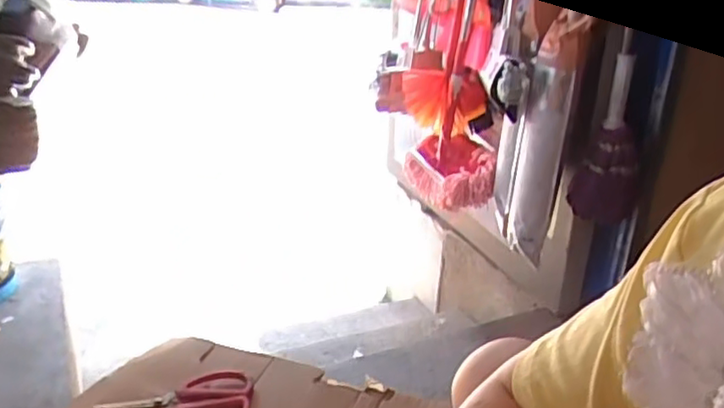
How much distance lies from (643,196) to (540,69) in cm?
33.8

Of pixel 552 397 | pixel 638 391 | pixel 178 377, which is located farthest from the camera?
pixel 178 377

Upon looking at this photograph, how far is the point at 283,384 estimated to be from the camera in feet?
2.089

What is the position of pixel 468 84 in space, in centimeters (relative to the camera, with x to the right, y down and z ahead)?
(25.5, -28.5, 155.8)

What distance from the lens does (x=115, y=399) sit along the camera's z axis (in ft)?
2.040

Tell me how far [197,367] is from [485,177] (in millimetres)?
1021

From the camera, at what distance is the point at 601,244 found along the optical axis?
61.07 inches

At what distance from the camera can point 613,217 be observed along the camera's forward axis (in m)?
1.441

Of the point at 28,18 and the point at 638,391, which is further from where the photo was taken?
the point at 28,18

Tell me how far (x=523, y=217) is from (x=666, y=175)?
0.297 meters

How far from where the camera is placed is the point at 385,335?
1.913 metres

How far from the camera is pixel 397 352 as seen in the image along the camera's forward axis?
4.969ft

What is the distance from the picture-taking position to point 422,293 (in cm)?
284.4

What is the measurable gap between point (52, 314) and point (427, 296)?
5.221 ft

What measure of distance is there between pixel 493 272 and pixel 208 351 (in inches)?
51.90

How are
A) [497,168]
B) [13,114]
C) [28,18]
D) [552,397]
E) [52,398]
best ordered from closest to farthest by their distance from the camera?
1. [552,397]
2. [13,114]
3. [28,18]
4. [52,398]
5. [497,168]

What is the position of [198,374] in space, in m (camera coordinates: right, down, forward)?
(-0.165, 0.172, 0.660)

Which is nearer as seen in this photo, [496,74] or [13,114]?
[13,114]

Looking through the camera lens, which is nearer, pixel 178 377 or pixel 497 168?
pixel 178 377

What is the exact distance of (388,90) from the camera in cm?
167.8

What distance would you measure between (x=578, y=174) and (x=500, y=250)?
0.545 metres

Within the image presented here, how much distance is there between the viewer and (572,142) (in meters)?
1.334

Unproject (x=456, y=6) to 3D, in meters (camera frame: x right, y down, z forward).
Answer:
(0.227, -0.475, 1.569)
